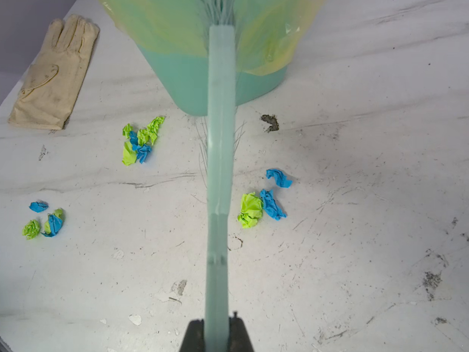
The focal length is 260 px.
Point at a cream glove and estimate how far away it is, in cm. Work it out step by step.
Pixel: (54, 73)
Edges: (34, 128), (80, 16)
Size in the image = √((80 − 34)² + (128 − 16)²) = 121 px
True size ≈ 24.2 cm
Depth = focal length × true size / size in the image = 260 × 24.2 / 121 = 52.0 cm
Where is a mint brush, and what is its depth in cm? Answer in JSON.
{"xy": [220, 164], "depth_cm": 9.3}
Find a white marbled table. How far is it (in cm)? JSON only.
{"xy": [405, 202], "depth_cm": 29.9}
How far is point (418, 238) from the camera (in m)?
0.284
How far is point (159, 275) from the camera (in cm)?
33.7
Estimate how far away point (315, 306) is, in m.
0.286
